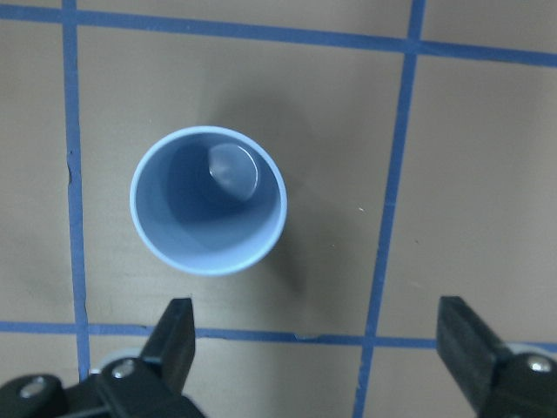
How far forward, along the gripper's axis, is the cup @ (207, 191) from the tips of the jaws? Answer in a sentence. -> Depth-wise, along the approach, the cup @ (207, 191) lies in front of the fingers by 15.3 cm.
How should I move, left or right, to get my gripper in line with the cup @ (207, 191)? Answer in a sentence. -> Aligning the TCP with the cup @ (207, 191) requires a shift to the left.
